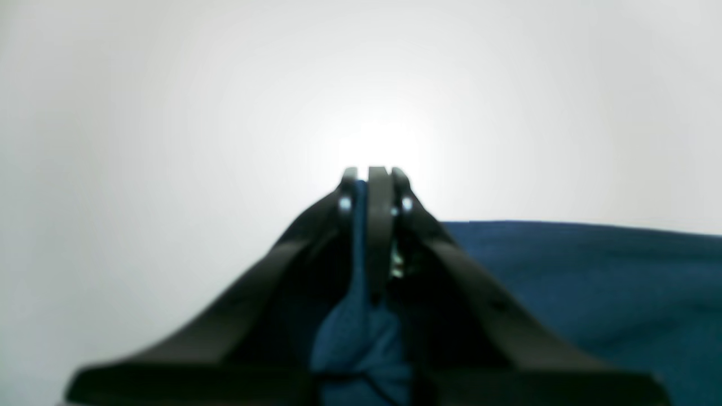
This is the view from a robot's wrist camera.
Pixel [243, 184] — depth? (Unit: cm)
14.3 cm
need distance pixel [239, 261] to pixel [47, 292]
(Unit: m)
0.081 m
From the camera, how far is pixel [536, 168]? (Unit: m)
0.145 m
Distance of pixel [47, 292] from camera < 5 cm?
no
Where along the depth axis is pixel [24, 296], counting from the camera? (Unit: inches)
4.9 in
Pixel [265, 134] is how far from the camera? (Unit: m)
0.153 m
